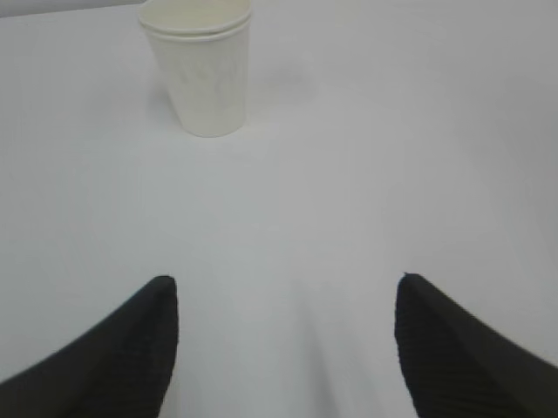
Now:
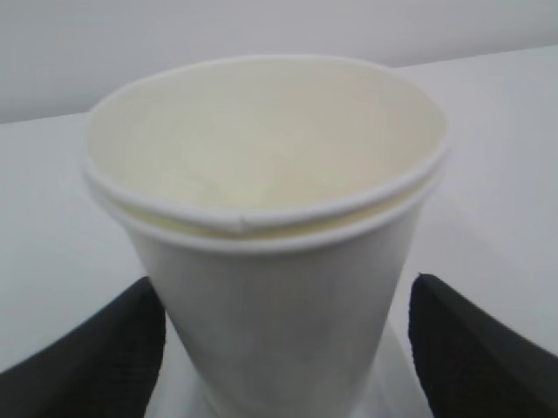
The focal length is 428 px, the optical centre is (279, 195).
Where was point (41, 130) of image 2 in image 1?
[92, 14]
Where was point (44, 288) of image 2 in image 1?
[120, 80]
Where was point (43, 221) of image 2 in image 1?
[110, 57]
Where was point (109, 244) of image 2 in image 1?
[145, 66]
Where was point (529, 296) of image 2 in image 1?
[325, 85]
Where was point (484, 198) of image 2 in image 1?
[327, 52]
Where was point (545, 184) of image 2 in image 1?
[359, 47]
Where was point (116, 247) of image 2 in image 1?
[149, 67]
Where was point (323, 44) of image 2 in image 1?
out of view
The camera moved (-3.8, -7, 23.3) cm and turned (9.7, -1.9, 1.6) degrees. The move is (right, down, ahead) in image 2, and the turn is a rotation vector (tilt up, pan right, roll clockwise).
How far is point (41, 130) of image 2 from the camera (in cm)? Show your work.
Same point in image 1: (92, 14)
Lens distortion: small
Corrected for the turn = (92, 14) rotated by (-9.7, 1.9, -1.6) degrees = (114, 101)
Parallax in x = 114 - 41 = 73 px
Pixels from centre = 114 - 279 = -165 px
Depth = (focal length * move right - pixels from centre * move ahead) / parallax = (428 * (-3.8) - (-165) * 23.3) / 73 = (-1626.4 - (-3844.5)) / 73 = 2218.1 / 73 = 30.4 cm
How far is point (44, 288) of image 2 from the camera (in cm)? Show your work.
Same point in image 1: (120, 80)
Lens distortion: small
Corrected for the turn = (120, 80) rotated by (-9.7, 1.9, -1.6) degrees = (138, 160)
Parallax in y = 160 - 288 = -128 px
Pixels from centre = 160 - 195 = -35 px
Depth = (focal length * move down - pixels from centre * move ahead) / parallax = (428 * (-7) - (-35) * 23.3) / (-128) = (-2996 - (-815.5)) / (-128) = -2180.5 / (-128) = 17.0 cm
